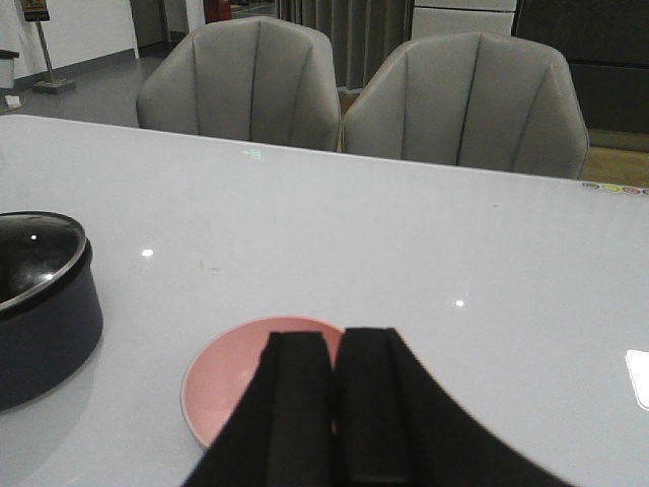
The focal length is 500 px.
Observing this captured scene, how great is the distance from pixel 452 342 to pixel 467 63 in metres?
0.79

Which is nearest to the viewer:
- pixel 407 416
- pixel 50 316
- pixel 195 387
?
pixel 407 416

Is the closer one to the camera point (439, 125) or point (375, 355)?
point (375, 355)

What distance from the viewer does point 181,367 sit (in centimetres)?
43.6

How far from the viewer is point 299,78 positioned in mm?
1134

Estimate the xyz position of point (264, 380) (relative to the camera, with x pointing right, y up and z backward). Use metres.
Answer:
(-0.010, -0.027, -0.091)

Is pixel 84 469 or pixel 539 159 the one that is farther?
pixel 539 159

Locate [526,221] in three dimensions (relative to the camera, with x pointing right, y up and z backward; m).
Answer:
(0.276, 0.014, -0.676)

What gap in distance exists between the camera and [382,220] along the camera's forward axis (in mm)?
675

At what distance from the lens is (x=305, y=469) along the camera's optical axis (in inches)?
2.83

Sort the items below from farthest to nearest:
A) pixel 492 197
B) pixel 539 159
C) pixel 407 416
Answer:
pixel 539 159 → pixel 492 197 → pixel 407 416

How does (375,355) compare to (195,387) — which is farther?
(195,387)

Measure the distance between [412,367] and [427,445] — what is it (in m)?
0.02

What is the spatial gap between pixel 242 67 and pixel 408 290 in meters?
0.85

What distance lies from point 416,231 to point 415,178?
173 mm

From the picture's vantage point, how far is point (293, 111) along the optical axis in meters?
1.16

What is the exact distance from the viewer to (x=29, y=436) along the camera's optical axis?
1.224ft

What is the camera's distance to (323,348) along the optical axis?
10.4cm

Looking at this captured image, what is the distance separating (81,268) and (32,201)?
37.9 centimetres

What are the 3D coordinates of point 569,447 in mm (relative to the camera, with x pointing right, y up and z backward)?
(184, -160, -374)

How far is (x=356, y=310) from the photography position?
508 millimetres

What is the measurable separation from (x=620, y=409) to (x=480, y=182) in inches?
17.28

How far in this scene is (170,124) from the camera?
1190mm
